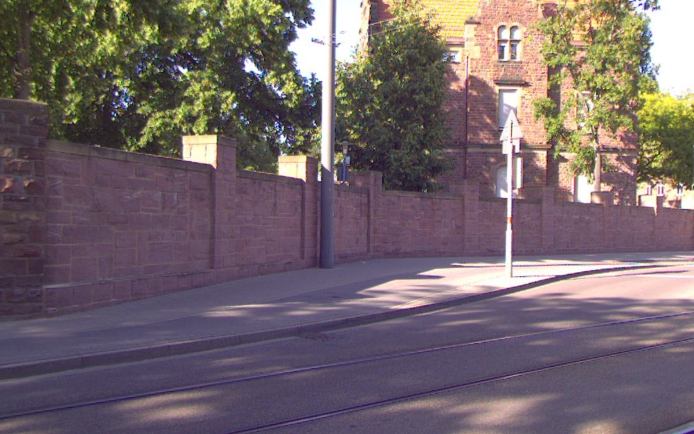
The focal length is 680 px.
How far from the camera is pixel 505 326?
9.69 meters

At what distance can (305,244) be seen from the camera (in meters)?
16.8

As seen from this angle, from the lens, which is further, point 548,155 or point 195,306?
point 548,155

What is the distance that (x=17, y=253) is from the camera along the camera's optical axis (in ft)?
29.0

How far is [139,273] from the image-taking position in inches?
426

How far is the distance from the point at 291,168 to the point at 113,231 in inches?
270

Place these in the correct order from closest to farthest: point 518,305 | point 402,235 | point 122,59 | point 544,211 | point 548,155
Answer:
point 518,305, point 402,235, point 544,211, point 122,59, point 548,155

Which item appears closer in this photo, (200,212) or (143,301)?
(143,301)

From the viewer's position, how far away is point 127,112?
37.6m

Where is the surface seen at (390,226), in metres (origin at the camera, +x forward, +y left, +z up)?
(22.13, -1.40, -0.30)

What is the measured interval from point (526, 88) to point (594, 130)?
212 inches

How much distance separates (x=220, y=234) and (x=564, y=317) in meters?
6.43

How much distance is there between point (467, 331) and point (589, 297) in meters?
4.85

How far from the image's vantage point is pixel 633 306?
12.0m

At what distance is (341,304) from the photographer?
10.5 m

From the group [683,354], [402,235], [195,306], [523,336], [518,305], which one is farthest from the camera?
[402,235]

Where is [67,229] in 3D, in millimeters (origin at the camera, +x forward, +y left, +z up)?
(9459, 3910, -164)

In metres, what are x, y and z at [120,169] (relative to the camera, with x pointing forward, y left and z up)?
(10.48, 3.51, 0.69)

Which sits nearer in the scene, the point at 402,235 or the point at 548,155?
the point at 402,235

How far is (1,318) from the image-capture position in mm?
8572

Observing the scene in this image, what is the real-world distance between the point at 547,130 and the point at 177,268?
37.0 metres

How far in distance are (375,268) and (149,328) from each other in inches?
344

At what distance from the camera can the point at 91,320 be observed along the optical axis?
8656 mm
